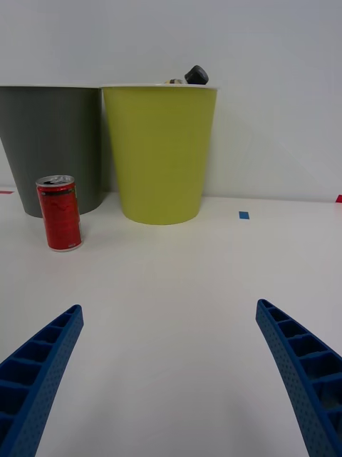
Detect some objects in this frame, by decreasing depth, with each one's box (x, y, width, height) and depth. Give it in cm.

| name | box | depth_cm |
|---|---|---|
| blue tape square | [239, 211, 10, 8] | 56.2 |
| dark gray bin | [0, 86, 101, 131] | 45.5 |
| yellow-green bin | [103, 84, 114, 140] | 43.4 |
| black plastic object | [185, 65, 24, 20] | 41.2 |
| red soda can | [36, 175, 46, 76] | 38.4 |

